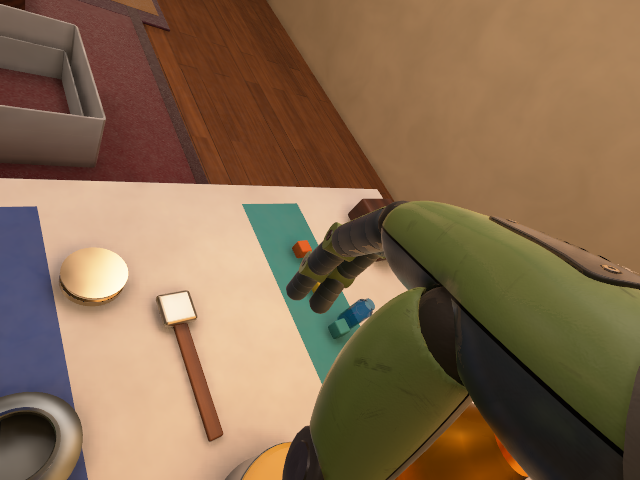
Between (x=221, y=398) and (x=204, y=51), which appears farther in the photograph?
(x=204, y=51)

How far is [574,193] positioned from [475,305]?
2549 mm

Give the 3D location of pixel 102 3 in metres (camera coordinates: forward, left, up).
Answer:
(2.321, 1.401, 1.524)

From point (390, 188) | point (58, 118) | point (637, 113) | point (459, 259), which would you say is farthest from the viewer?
point (390, 188)

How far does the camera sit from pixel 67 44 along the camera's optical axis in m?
1.701

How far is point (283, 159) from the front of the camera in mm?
2492

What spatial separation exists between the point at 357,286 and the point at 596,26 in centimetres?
224.6

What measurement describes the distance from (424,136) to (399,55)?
0.710 metres

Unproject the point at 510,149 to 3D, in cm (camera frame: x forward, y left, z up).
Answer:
(236.1, -124.8, 59.3)

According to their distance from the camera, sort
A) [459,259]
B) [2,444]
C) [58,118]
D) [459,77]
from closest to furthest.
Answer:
[459,259], [2,444], [58,118], [459,77]

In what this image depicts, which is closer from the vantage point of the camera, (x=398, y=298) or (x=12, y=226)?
(x=398, y=298)

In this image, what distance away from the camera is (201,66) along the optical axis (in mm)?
2585

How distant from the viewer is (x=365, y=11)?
3.106m

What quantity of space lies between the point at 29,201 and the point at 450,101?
2.676 m

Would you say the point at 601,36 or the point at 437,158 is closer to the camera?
the point at 601,36

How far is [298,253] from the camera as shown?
78.8cm

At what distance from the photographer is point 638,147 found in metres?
1.909

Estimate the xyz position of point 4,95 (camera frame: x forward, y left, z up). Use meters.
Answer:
(1.566, 1.371, 0.628)

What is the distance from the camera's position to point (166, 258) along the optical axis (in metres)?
0.623

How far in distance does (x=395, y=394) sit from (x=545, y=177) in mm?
2591

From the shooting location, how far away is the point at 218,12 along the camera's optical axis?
3230 mm

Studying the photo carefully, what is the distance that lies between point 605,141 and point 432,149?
1057 mm

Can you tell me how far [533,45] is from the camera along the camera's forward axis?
2.221 metres
